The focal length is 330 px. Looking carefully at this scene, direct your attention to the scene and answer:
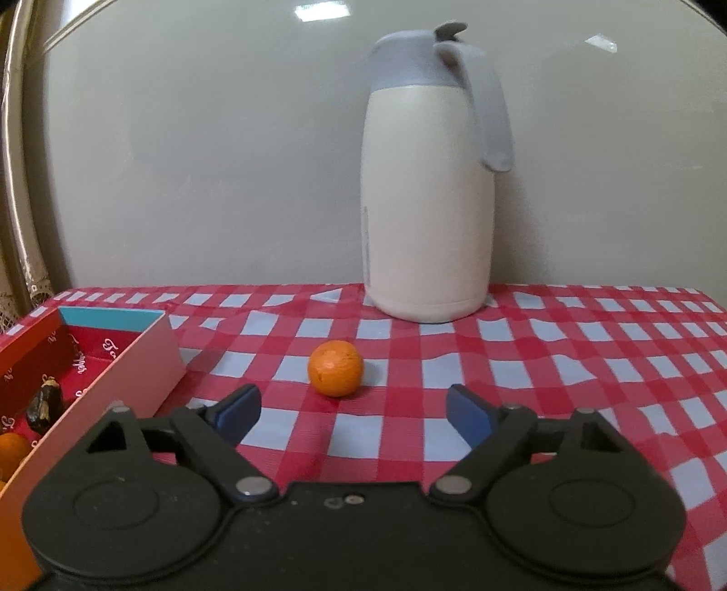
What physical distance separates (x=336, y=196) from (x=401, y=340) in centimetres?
21.4

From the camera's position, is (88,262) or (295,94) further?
(88,262)

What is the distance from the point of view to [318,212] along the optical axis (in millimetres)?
417

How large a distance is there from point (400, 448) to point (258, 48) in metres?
0.462

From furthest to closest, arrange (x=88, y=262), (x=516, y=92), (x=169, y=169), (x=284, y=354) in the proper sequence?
(x=88, y=262), (x=169, y=169), (x=516, y=92), (x=284, y=354)

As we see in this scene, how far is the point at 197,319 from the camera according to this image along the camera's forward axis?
34.0 centimetres

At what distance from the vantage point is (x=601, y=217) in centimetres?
35.8

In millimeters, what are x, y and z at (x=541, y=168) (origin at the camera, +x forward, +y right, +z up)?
(350, 231, 175)

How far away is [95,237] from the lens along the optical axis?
47.4 cm

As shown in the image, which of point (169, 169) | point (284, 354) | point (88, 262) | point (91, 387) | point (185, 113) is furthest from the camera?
point (88, 262)

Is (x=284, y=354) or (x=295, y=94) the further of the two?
(x=295, y=94)

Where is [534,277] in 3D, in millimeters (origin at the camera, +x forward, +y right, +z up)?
(411, 240, 42)

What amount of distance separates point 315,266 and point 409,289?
18.7 centimetres

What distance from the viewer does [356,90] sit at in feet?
1.124

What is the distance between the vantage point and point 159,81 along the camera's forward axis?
34.9cm

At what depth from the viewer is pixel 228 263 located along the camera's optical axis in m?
0.462

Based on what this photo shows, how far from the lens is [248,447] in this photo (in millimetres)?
187

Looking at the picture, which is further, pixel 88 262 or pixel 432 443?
pixel 88 262

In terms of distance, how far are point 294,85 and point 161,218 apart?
278mm

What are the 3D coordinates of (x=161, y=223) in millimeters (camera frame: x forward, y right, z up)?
(448, -298, 132)

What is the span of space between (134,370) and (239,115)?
34.3 centimetres

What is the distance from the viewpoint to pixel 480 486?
55mm

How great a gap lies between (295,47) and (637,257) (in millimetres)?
554
